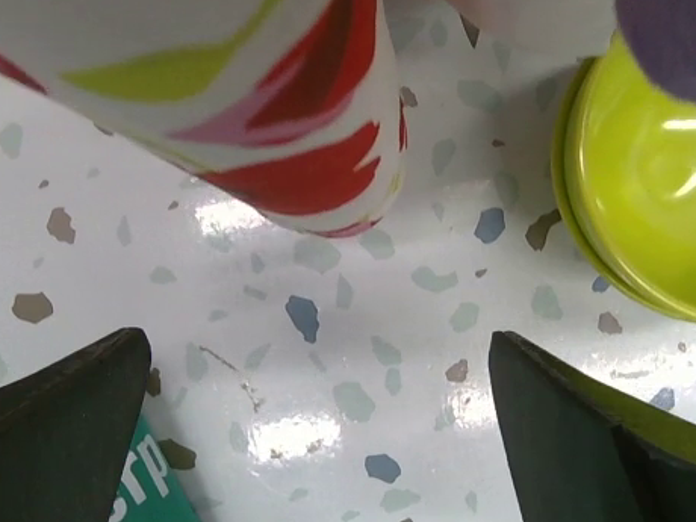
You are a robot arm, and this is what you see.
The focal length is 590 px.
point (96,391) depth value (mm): 118
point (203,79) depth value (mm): 52
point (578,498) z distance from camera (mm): 94
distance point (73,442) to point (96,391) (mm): 12
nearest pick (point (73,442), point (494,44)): point (73,442)
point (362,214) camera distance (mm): 163
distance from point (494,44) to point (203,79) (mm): 223
